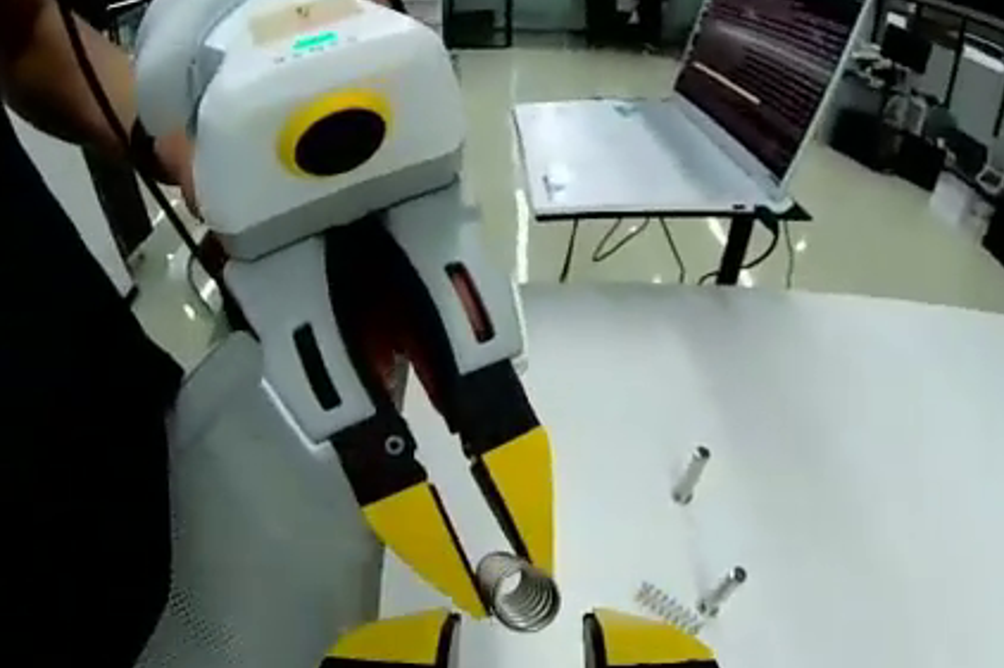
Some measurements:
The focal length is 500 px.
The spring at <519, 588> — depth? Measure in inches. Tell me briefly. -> From where the picture was taken, the spring at <519, 588> is about 5 in away.
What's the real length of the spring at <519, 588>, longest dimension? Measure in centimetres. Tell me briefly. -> The estimated length of the spring at <519, 588> is 3 cm.
